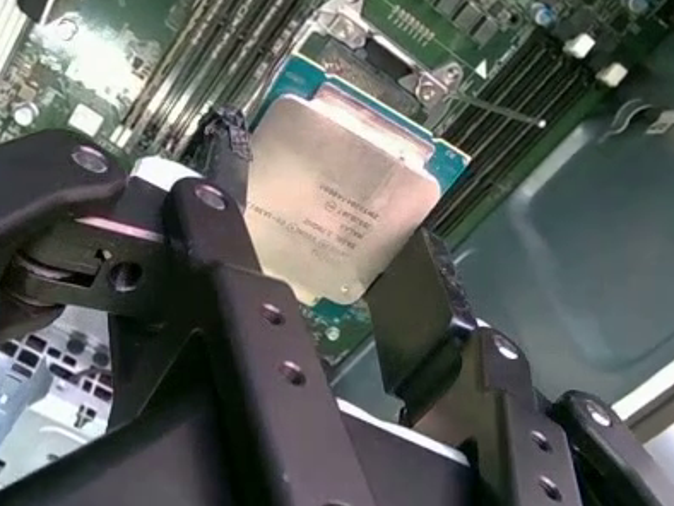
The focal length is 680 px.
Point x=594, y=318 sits 25.1 centimetres from the camera.
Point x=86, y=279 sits 10.5 centimetres from the camera.
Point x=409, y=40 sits 29.7 centimetres from the camera.
